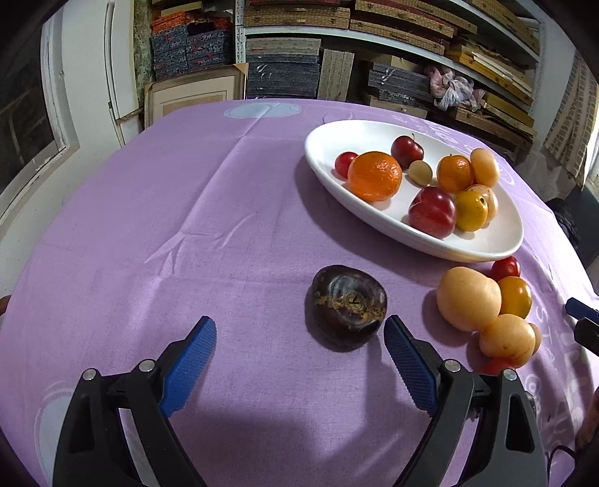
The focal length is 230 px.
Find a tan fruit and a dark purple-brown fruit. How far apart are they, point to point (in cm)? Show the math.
Tan fruit: pixel (468, 298), depth ≈ 10.6 cm
Dark purple-brown fruit: pixel (347, 306), depth ≈ 11.5 cm
Gap in the image plane ≈ 7.4 cm
Depth gap = 11.5 − 10.6 = 0.9 cm
Distance = √(gap in the image plane² + depth gap²) = √(7.4² + 0.9²) = 7.5 cm
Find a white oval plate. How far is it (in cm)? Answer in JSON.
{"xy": [360, 132], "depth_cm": 27.3}
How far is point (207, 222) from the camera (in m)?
0.181
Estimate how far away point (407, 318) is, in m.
0.134
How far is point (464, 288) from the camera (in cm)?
11.1
